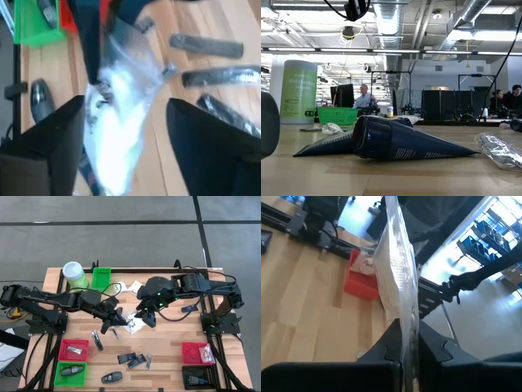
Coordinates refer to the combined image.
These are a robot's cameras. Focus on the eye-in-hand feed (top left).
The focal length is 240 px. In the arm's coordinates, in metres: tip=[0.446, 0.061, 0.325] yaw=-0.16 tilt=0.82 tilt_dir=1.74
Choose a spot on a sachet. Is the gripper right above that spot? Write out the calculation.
Sachet: pixel (120, 103)
Where the gripper would land: (141, 119)
Offset right in the picture ≈ -0.012 m
Offset up in the picture ≈ 0.009 m
Picture right, in the arm's axes = (cos(yaw), sin(yaw)) = (cos(-0.16), sin(-0.16)) = (0.987, -0.159)
Picture up, in the arm's axes = (-sin(yaw), cos(yaw)) = (0.159, 0.987)
Move = offset right * picture right + offset up * picture up = -0.012 * (0.987, -0.159) + 0.009 * (0.159, 0.987) = (-0.010, 0.011) m
Goal = tip + move = (0.446, 0.061) + (-0.010, 0.011) = (0.436, 0.072) m
Distance to move = sqrt((-0.010)^2 + 0.011^2) = 0.015 m
Lined up (within 0.02 m)? 0.015 < 0.02, so yes
